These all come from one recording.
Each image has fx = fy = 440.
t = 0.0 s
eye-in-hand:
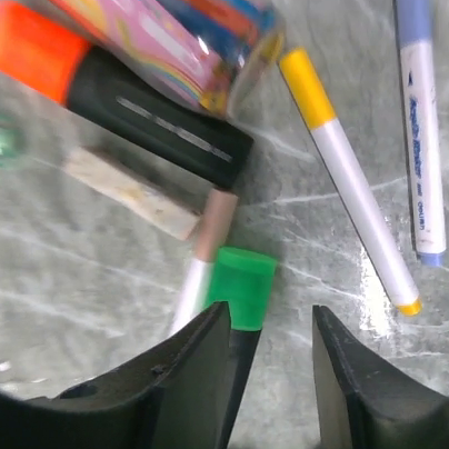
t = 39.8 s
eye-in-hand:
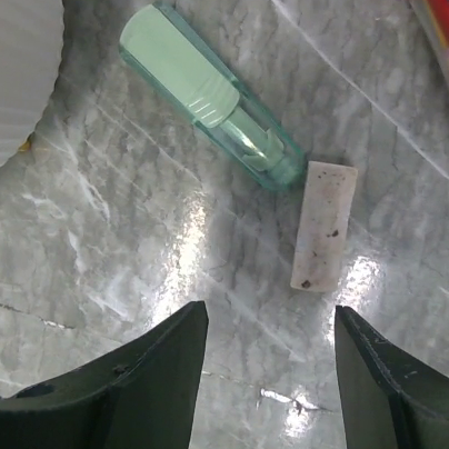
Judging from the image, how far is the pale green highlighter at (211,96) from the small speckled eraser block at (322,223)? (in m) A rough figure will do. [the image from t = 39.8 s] 0.07
